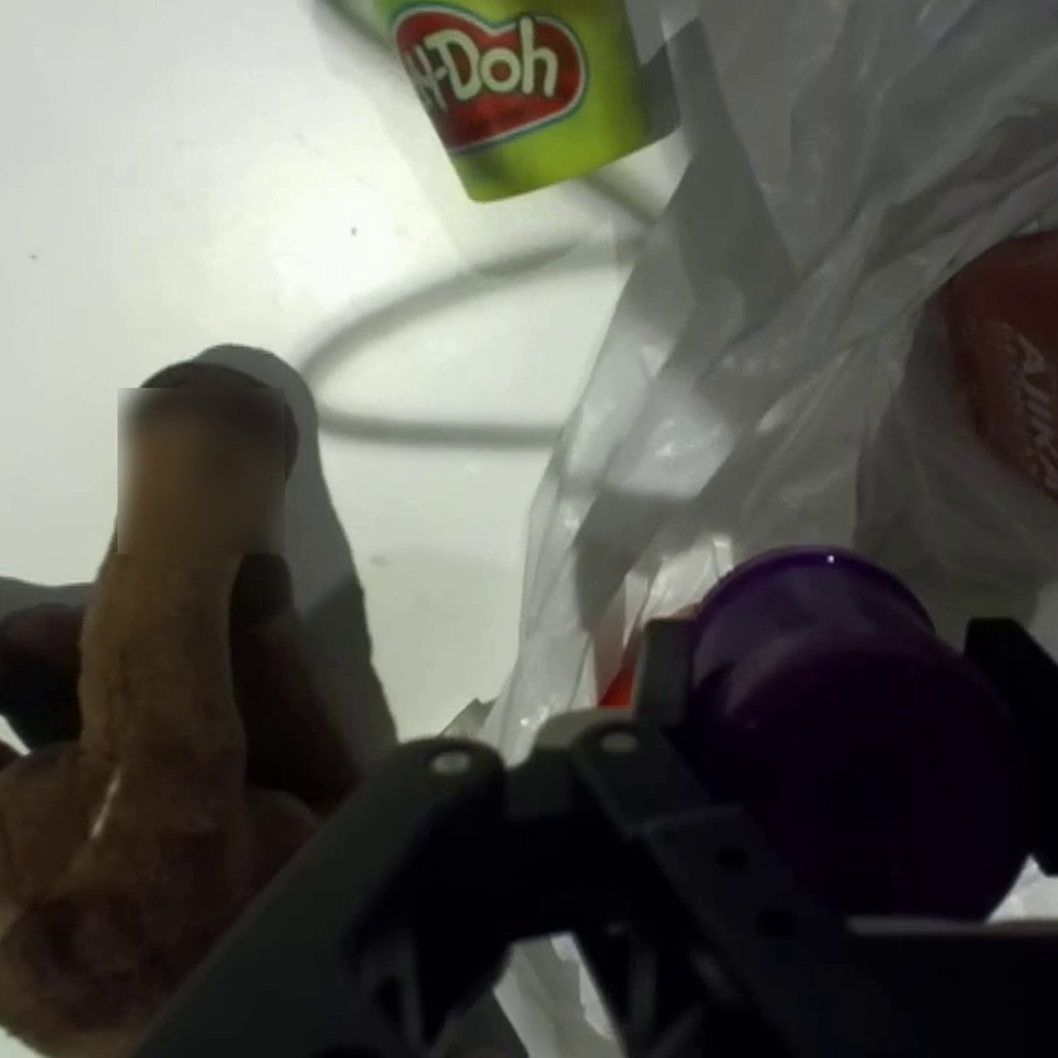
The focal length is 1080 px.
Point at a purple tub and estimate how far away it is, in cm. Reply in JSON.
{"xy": [851, 748], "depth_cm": 13.9}
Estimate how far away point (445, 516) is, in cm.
24.5
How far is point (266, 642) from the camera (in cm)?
23.1
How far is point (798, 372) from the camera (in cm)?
17.6
